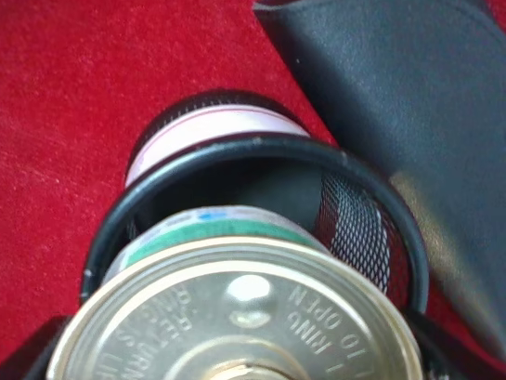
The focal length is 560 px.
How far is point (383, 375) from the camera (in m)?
0.103
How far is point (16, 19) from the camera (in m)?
0.211
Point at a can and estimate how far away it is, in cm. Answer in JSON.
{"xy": [226, 334], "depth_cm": 9.9}
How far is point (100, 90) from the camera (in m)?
0.222
